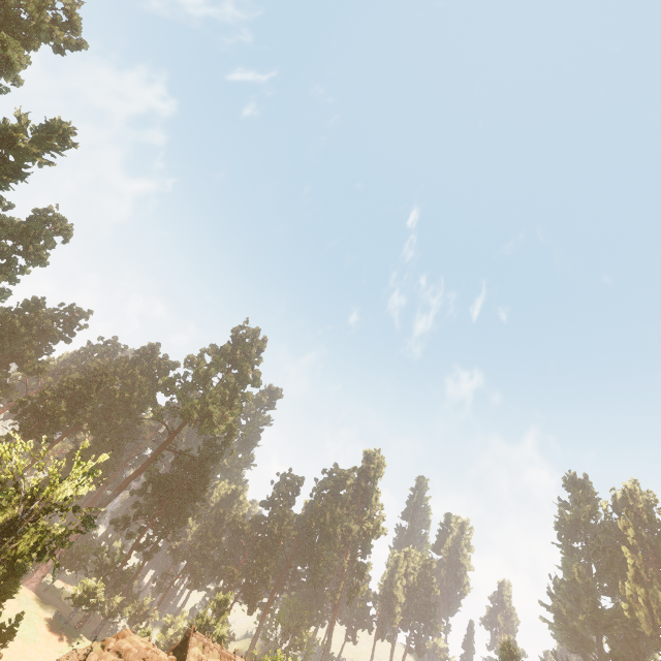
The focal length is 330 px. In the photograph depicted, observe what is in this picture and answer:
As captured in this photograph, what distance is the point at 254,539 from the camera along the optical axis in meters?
68.3

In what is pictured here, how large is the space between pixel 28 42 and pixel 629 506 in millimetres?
131045

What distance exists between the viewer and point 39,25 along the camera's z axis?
37.2 meters

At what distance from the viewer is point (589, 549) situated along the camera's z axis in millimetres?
76312

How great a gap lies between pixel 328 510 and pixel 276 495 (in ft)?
41.1

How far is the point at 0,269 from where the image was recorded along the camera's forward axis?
3991 cm

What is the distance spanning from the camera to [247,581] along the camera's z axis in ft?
198

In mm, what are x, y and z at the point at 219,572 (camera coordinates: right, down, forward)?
(-21647, 47221, 64438)

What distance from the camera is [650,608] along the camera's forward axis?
59.0m

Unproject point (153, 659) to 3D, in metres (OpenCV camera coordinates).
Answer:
(-11.56, 21.46, 21.56)

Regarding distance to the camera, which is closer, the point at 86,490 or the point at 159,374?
the point at 86,490

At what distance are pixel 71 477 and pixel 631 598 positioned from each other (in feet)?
289

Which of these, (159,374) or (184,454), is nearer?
(184,454)

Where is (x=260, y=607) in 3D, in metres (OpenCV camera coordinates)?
(-14.49, 57.63, 68.69)

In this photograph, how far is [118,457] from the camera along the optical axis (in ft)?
203

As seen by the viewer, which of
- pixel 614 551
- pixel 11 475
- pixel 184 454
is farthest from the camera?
pixel 614 551

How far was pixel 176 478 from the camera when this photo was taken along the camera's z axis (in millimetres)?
57969

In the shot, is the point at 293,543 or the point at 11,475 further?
the point at 293,543

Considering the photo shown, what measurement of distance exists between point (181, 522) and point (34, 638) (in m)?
22.3

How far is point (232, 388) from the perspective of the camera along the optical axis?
217 ft

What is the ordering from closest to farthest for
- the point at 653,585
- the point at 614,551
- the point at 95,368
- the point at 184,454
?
the point at 95,368
the point at 184,454
the point at 653,585
the point at 614,551

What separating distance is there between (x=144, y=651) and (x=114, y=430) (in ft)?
143

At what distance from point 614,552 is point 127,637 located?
94.9 m
